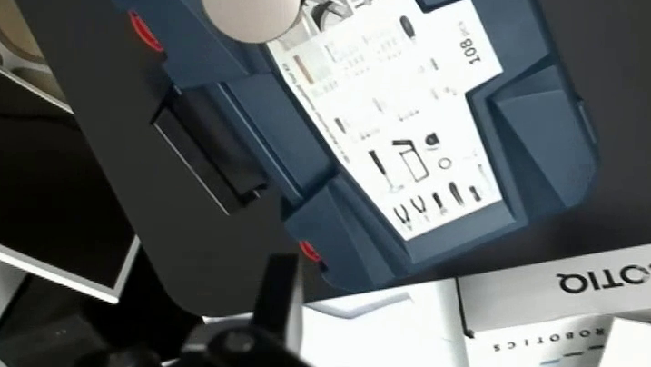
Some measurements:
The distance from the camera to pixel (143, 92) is 0.620 metres.
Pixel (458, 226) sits 0.598 metres from the camera.
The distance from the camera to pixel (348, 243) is 0.612 metres.
